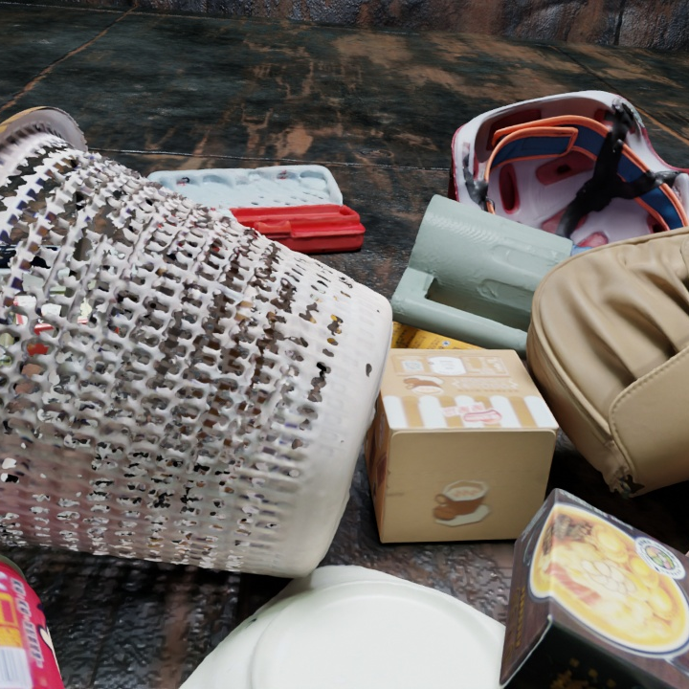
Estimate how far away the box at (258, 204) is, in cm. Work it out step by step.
Edges: (151, 180), (335, 180)
True span ≈ 18.9 cm
Apparent span = 335 - 151 = 184 px
Focal length ≈ 880 px
Depth = focal length * true span / apparent span = 880 * 18.9 / 184 = 90.4 cm
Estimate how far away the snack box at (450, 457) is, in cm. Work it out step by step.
Edges: (365, 443), (556, 443)
True span ≈ 11.2 cm
Apparent span = 556 - 365 = 191 px
Depth = focal length * true span / apparent span = 880 * 11.2 / 191 = 51.6 cm
